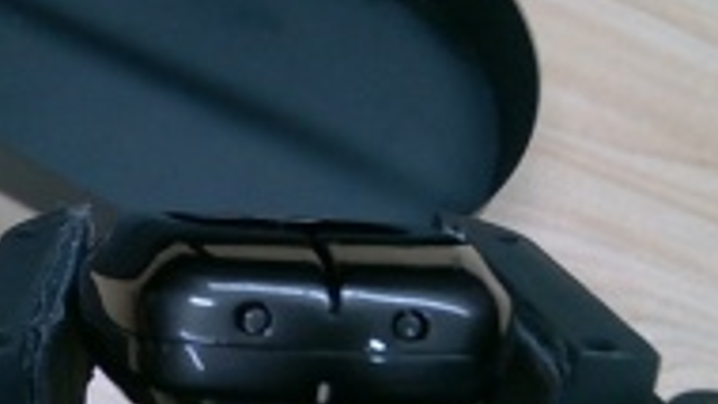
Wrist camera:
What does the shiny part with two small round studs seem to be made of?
Glossy black plastic
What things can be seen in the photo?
A large dark rounded object, a glossy black piece with two round studs, and dark gripper parts
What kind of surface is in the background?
It is a pale surface with a wood-grain look.
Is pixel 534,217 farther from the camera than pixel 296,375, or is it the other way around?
pixel 534,217
